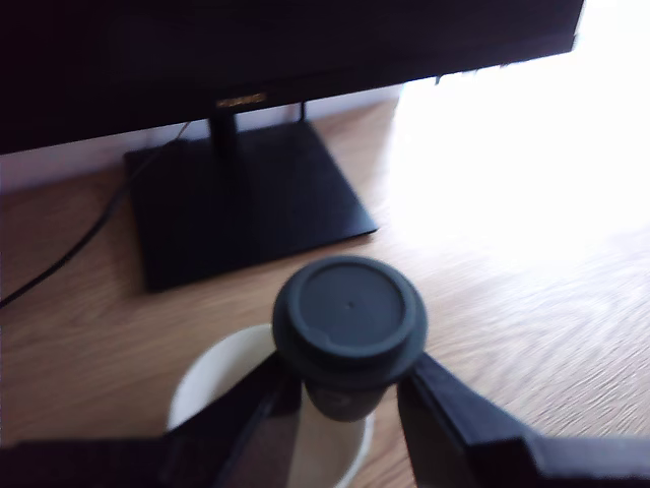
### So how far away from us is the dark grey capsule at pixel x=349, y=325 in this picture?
102 mm.

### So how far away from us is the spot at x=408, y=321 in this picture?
102 mm.

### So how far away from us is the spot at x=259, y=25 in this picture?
306 mm.

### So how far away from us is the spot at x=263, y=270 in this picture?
347 mm.

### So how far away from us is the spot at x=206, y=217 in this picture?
380 mm.

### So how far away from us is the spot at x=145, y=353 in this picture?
297 mm.

